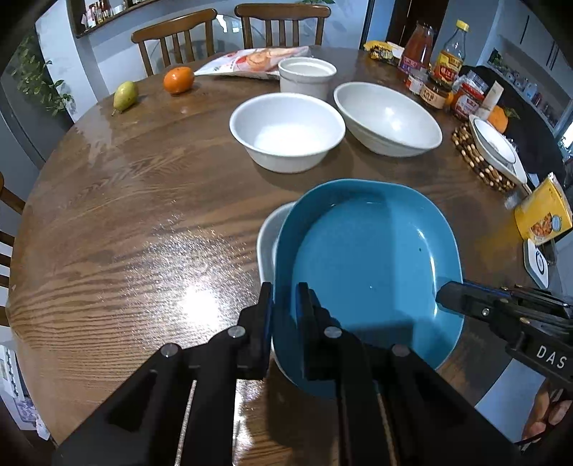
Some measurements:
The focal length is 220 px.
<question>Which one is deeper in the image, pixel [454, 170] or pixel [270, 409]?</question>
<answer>pixel [454, 170]</answer>
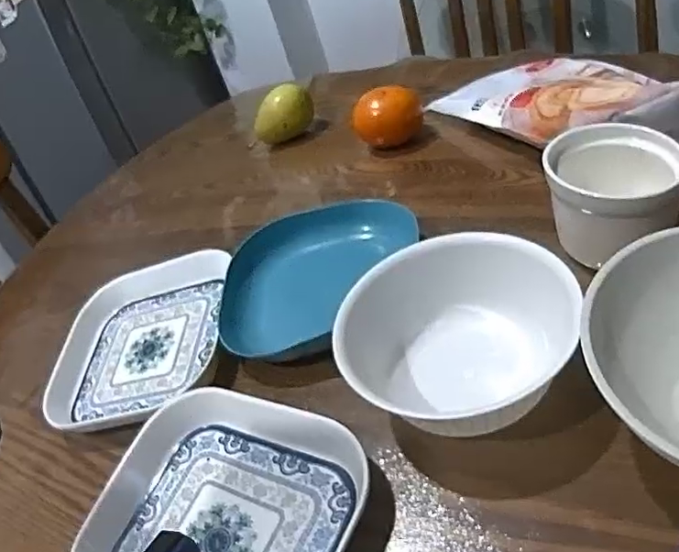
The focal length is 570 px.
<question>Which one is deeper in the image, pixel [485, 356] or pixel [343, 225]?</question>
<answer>pixel [343, 225]</answer>
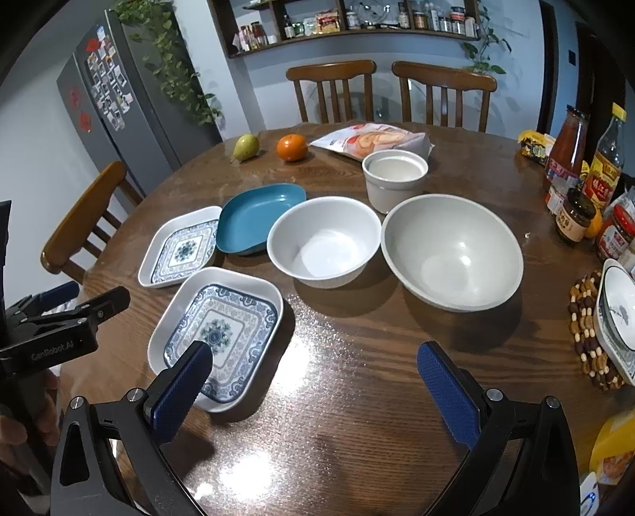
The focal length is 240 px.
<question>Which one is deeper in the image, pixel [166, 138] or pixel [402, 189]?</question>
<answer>pixel [166, 138]</answer>
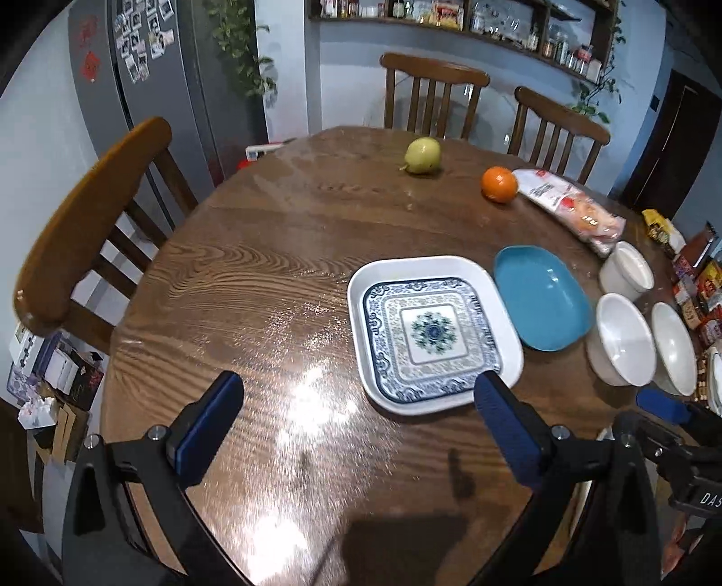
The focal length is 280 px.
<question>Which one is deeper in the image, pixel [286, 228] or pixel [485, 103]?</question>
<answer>pixel [485, 103]</answer>
